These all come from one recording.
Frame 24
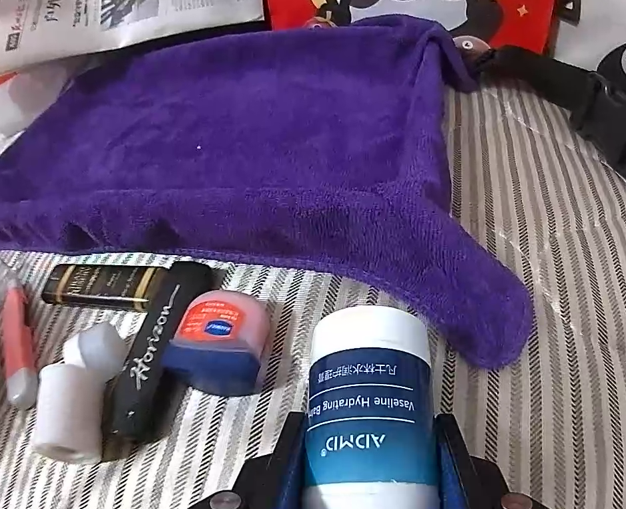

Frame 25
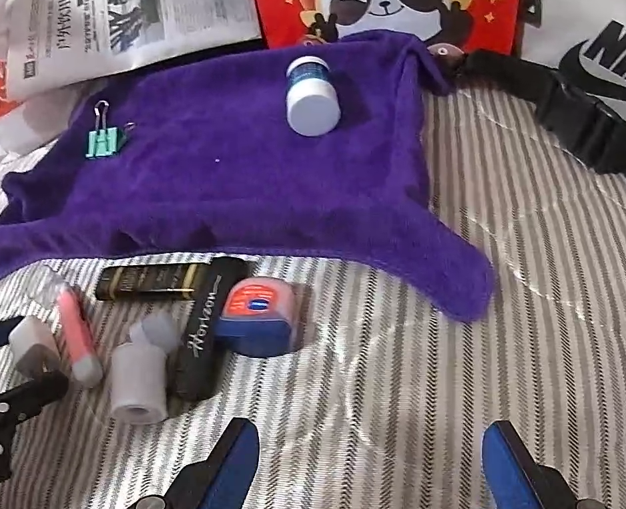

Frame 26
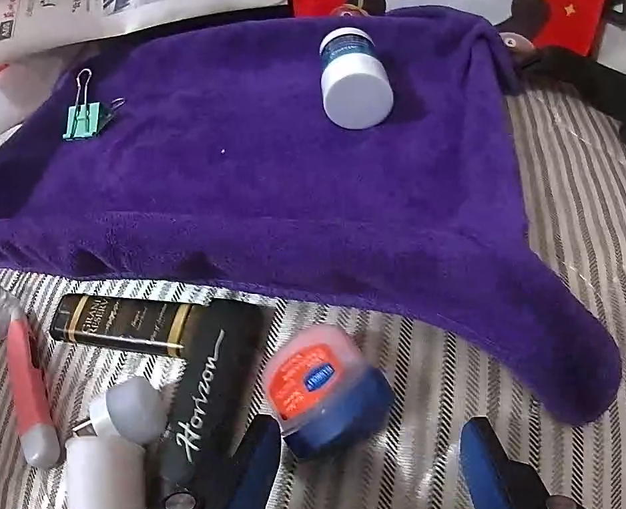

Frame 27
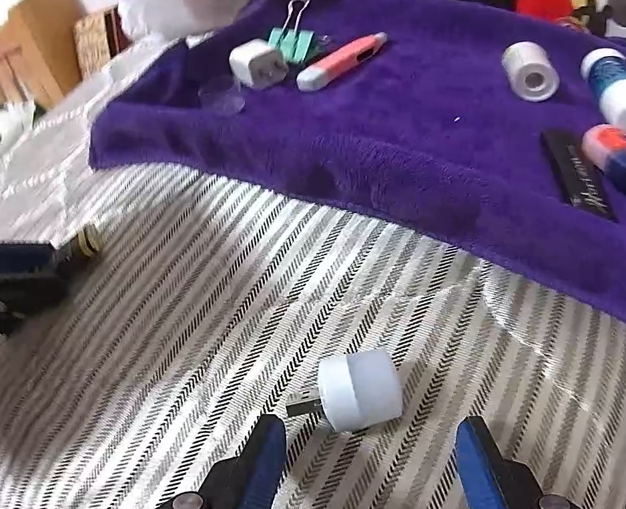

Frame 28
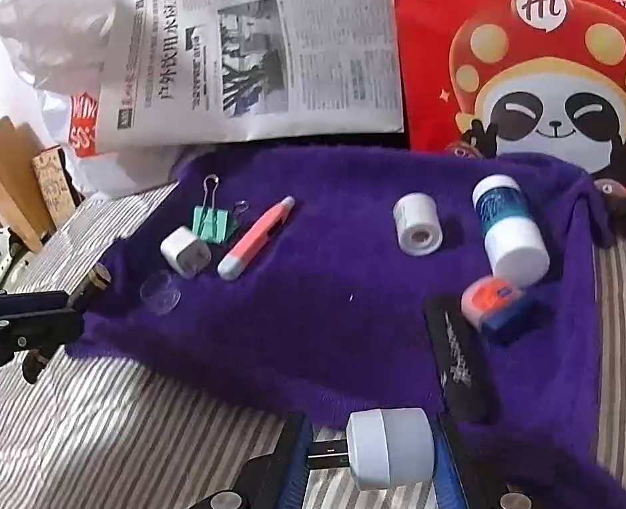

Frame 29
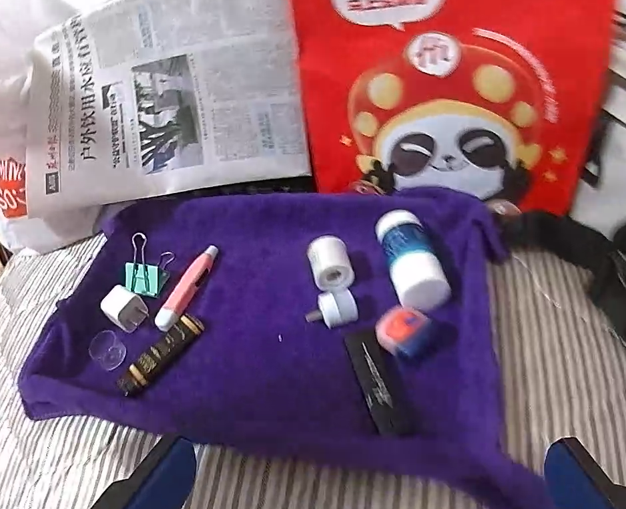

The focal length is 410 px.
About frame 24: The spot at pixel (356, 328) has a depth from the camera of 4.1 in.
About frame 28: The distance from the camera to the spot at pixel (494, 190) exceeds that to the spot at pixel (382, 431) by 5.8 in.
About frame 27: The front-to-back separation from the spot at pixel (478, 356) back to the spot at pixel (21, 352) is 1.7 in.
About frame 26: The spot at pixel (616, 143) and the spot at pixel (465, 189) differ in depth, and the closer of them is the spot at pixel (465, 189).
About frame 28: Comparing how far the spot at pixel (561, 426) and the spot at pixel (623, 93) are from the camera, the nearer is the spot at pixel (561, 426).
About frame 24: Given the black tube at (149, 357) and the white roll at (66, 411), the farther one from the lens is the black tube.
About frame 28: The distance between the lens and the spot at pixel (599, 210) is 8.8 in.
